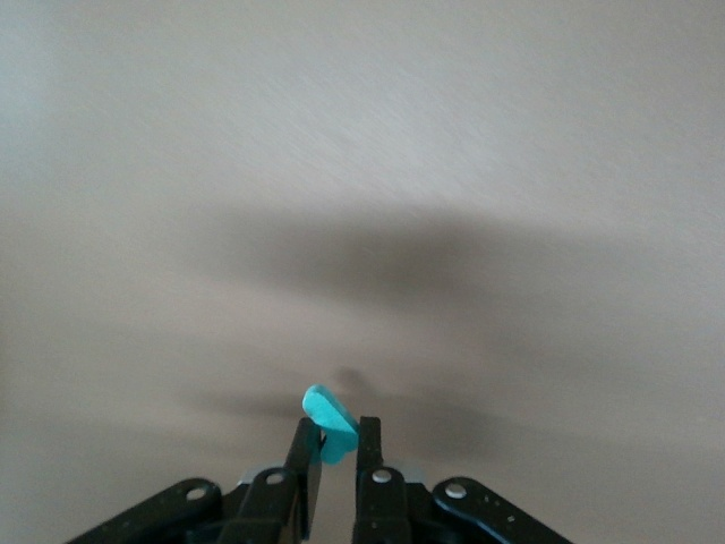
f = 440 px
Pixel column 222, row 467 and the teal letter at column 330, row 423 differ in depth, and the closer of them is the teal letter at column 330, row 423.
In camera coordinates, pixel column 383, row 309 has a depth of eighteen centimetres.
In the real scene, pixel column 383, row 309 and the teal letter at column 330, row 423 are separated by five centimetres, point to point.
